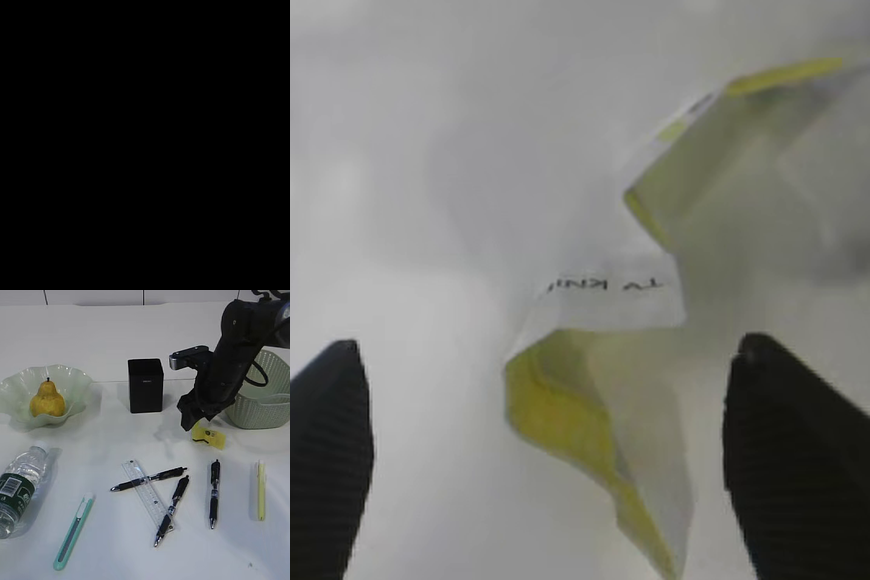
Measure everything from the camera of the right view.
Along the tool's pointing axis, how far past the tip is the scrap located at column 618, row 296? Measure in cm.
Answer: 4.0
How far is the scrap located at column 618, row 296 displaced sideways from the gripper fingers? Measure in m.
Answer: 0.017 to the right
